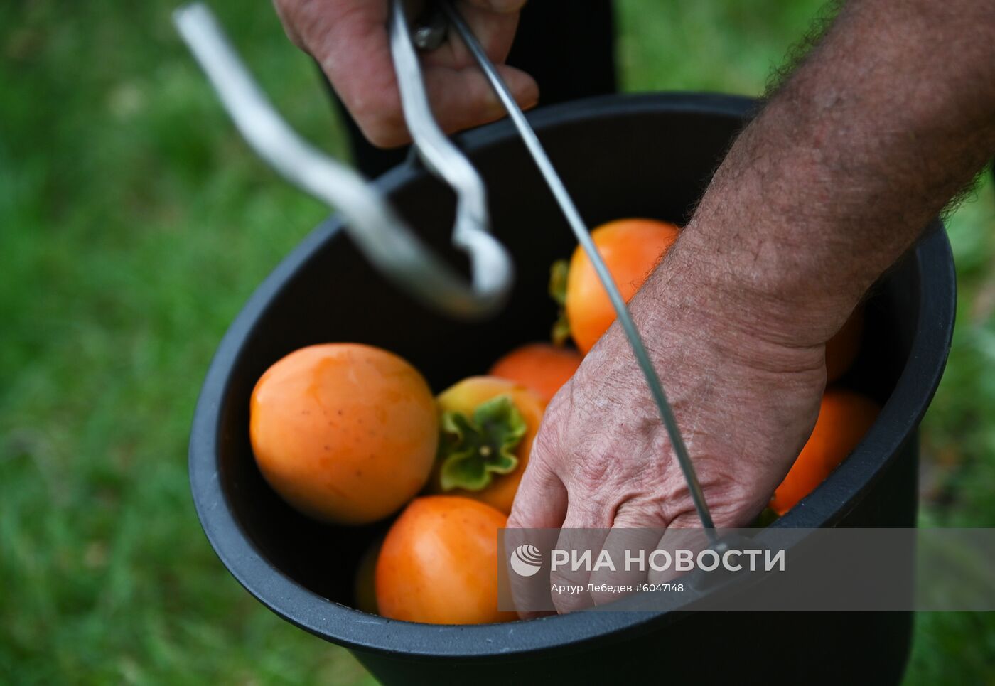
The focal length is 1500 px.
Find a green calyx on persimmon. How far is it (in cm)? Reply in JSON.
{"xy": [480, 444], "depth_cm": 58.6}
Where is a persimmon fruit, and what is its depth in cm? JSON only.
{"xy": [343, 431], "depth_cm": 54.5}
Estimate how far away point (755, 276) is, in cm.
45.7
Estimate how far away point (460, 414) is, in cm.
58.7
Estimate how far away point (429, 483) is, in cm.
59.3
